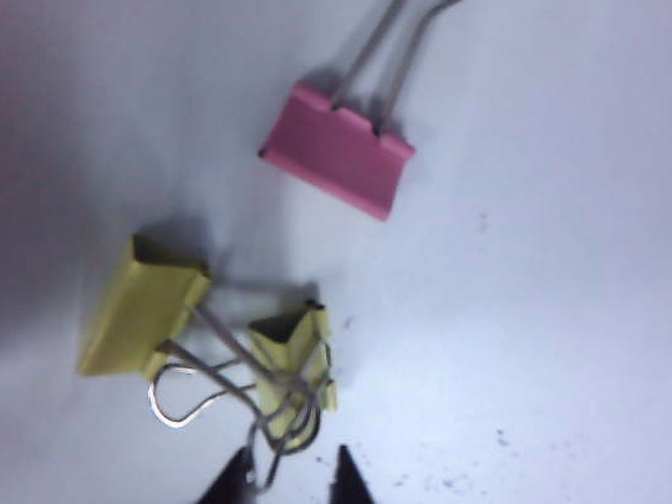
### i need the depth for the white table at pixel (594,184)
Estimated at 4.9 inches.

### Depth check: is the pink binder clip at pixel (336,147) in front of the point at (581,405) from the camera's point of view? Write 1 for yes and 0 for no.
1

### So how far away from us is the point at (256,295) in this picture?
4.7 inches.

